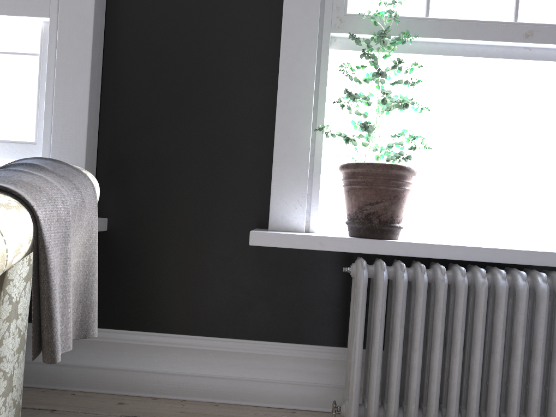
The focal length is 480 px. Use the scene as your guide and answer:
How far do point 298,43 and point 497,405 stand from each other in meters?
1.89

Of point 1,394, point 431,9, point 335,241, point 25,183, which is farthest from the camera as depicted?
point 431,9

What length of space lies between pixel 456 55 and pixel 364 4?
524 millimetres

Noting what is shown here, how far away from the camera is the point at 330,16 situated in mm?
2393

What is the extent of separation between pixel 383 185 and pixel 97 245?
1235 millimetres

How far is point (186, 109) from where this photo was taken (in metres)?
2.53

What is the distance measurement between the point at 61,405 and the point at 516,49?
2.83 m

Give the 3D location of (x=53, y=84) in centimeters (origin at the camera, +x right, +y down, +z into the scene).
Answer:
(-113, -62, 246)

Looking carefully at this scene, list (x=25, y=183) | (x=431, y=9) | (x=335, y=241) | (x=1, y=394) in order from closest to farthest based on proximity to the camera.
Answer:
1. (x=25, y=183)
2. (x=1, y=394)
3. (x=335, y=241)
4. (x=431, y=9)

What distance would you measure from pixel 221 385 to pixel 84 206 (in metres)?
1.40

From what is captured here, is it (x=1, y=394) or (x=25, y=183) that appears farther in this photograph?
(x=1, y=394)

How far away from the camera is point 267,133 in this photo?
2.51 m

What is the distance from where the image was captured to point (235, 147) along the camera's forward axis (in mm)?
2520

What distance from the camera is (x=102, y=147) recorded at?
2.55 metres

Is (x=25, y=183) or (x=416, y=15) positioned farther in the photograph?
(x=416, y=15)

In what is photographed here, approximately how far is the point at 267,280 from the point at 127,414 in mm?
921

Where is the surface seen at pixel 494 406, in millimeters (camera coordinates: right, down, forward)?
(939, 860, 2085)

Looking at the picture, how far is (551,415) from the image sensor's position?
2086 millimetres

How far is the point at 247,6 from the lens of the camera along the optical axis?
2.52m

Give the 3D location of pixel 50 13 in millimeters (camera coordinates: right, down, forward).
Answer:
(-1142, -979, 2450)

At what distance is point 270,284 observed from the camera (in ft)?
8.24

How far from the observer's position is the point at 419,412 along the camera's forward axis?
2195mm

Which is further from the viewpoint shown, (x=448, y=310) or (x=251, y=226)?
(x=251, y=226)
